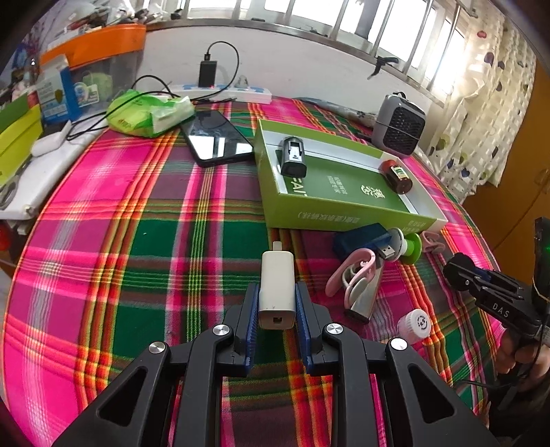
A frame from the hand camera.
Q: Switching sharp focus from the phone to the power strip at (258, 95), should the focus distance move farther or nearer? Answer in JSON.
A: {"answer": "farther"}
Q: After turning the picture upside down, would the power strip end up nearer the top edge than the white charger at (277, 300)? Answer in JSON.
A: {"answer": "no"}
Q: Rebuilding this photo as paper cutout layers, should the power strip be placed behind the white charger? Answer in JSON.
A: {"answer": "yes"}
